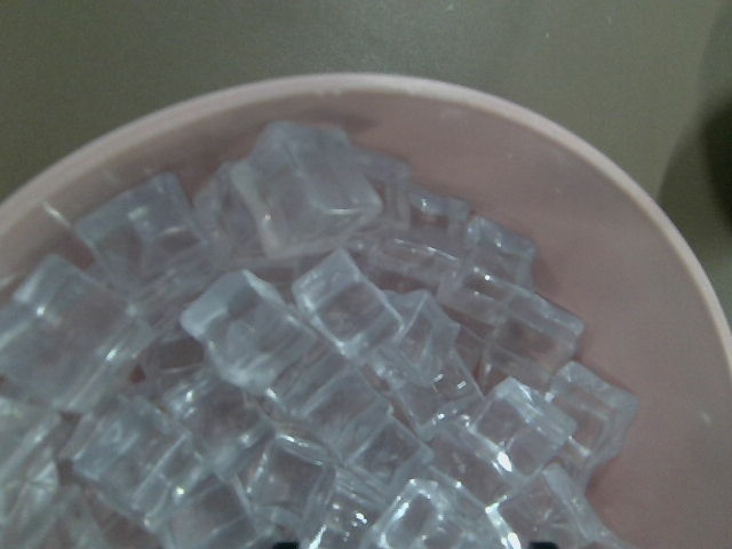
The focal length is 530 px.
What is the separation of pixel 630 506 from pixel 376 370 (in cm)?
9.3

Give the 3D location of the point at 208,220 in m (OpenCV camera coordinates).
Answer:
(-0.035, -0.012, 0.117)

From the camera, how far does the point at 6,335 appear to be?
0.099 m

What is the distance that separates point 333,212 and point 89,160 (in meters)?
0.045

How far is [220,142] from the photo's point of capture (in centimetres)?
10.4

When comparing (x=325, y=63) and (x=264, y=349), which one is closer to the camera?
(x=264, y=349)

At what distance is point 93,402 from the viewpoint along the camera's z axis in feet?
0.370

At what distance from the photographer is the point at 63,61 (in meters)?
0.175

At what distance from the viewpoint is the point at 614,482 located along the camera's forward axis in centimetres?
16.9

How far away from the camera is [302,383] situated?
140 mm

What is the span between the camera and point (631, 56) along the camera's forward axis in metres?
0.244

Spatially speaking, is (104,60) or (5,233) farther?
(104,60)

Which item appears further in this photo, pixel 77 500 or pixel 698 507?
pixel 698 507

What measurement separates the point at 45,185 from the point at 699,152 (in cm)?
27.9

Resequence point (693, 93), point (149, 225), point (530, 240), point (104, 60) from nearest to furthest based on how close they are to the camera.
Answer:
1. point (149, 225)
2. point (530, 240)
3. point (104, 60)
4. point (693, 93)

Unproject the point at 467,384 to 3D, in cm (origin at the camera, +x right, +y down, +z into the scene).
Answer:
(3.0, 3.4, 16.0)

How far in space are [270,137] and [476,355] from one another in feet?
0.308

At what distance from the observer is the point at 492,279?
15.7 centimetres

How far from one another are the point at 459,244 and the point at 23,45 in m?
0.155

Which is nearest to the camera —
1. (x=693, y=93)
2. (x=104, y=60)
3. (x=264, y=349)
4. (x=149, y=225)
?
(x=149, y=225)

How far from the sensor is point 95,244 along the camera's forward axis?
0.346 feet

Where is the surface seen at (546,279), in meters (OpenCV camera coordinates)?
(0.056, 0.002, 0.166)
